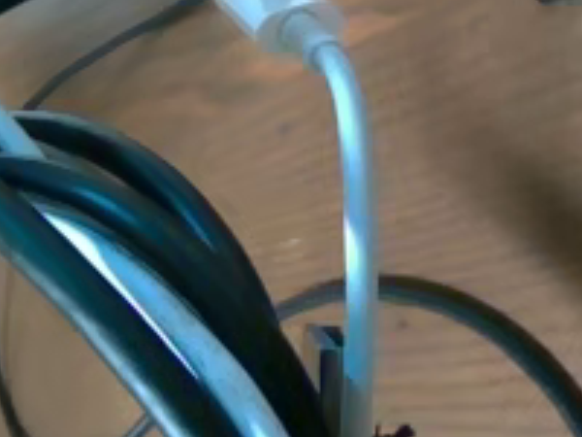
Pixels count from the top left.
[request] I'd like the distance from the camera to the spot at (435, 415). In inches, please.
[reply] 9.3 in
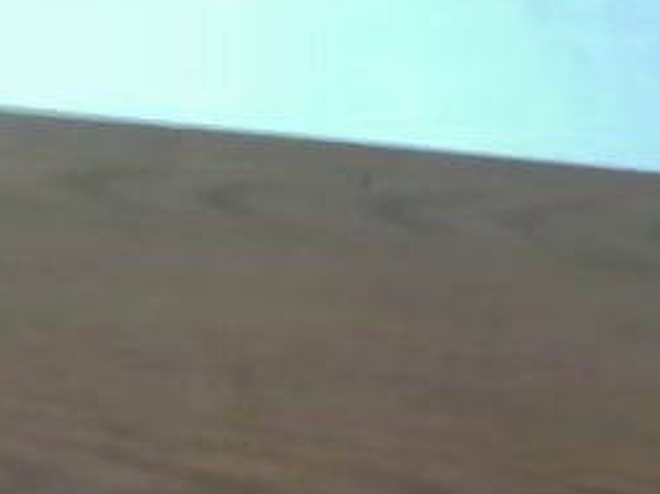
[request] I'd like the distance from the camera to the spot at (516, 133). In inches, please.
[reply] 26.5 in
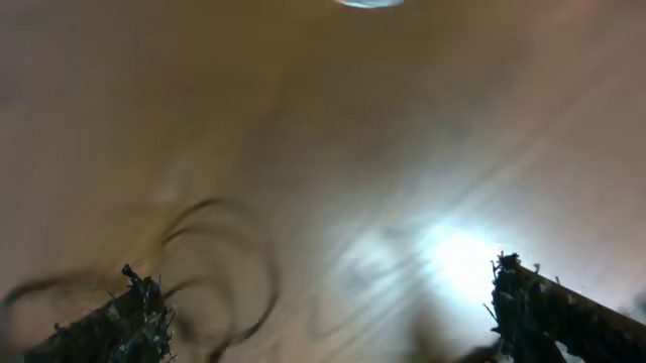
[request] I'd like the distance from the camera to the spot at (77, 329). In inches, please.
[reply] 2.6 in
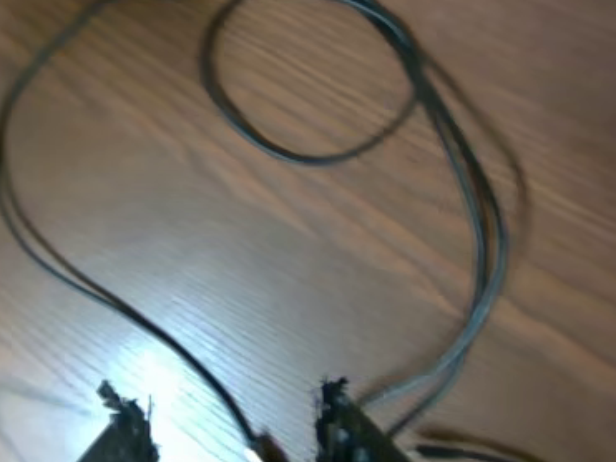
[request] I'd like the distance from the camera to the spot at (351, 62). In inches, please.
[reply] 13.5 in
